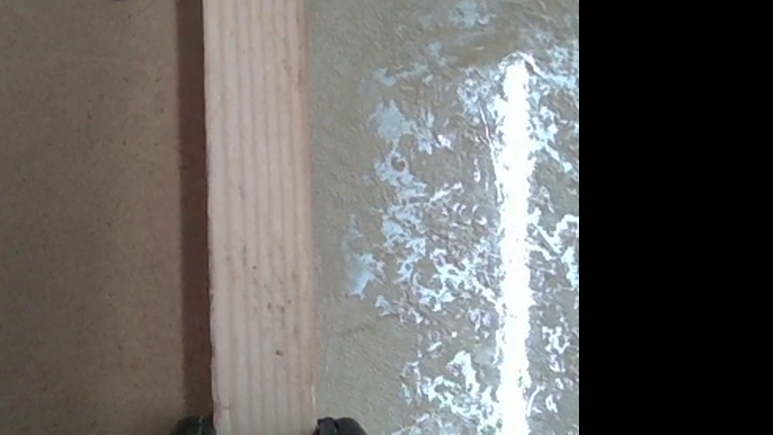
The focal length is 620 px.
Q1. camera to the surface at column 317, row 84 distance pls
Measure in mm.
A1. Depth: 159mm.

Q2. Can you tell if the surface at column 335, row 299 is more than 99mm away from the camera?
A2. yes

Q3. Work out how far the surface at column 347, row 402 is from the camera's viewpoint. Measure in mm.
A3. Its depth is about 148mm.

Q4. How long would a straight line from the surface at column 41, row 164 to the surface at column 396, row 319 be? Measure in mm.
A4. ~93mm

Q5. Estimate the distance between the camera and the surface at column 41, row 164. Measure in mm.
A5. Somewhere near 143mm.

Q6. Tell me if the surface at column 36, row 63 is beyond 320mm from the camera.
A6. no

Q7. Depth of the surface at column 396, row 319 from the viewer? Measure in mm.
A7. I'd estimate 151mm.

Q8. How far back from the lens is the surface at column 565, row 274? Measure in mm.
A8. 155mm.

